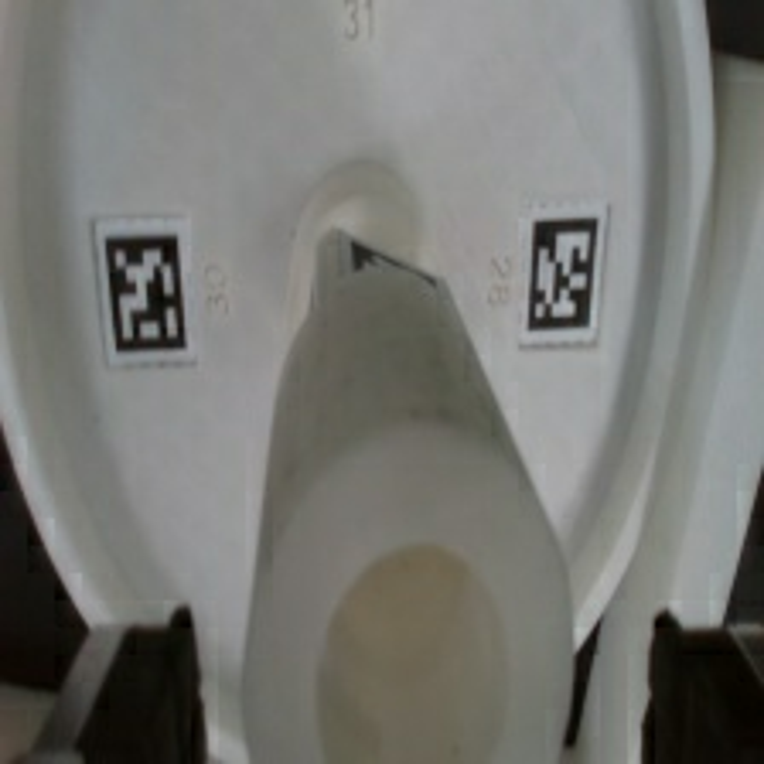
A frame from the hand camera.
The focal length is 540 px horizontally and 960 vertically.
the square tag at (144, 264) breadth: 2.5 cm.
